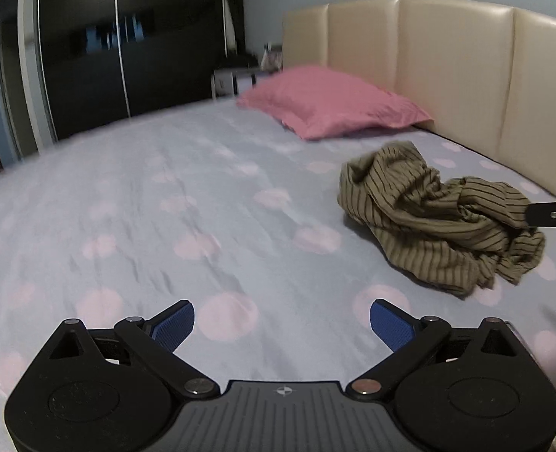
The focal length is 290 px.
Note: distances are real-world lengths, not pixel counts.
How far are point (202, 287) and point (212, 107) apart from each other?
111.9 centimetres

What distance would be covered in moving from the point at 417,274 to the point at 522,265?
0.198m

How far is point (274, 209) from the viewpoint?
470mm

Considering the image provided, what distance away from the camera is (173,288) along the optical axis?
0.331 metres

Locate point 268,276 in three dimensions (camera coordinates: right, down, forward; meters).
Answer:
(-0.011, 0.061, 0.344)

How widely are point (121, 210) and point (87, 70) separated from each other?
6.025ft

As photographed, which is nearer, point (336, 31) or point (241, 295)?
point (241, 295)

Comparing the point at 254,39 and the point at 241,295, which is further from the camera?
the point at 254,39

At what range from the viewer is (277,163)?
24.86 inches

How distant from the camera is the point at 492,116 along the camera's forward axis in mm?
607

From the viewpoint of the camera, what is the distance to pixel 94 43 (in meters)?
1.420

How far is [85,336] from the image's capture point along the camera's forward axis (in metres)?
0.071

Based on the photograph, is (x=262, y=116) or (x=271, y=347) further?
(x=262, y=116)

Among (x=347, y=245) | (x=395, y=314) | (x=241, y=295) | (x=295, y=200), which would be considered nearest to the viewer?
(x=395, y=314)

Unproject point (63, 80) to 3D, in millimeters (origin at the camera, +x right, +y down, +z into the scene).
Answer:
(-1555, -1068, 1428)

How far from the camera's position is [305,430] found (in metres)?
0.045

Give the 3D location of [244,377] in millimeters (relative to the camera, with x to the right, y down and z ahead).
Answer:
(-31, 138, 234)

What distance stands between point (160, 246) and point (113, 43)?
6.603 feet

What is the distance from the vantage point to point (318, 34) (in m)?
1.137

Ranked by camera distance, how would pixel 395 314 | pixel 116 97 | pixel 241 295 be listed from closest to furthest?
pixel 395 314 < pixel 241 295 < pixel 116 97

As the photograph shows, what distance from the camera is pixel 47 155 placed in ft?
3.151

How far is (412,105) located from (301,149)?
1.389 ft

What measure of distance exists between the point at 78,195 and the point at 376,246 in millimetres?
655
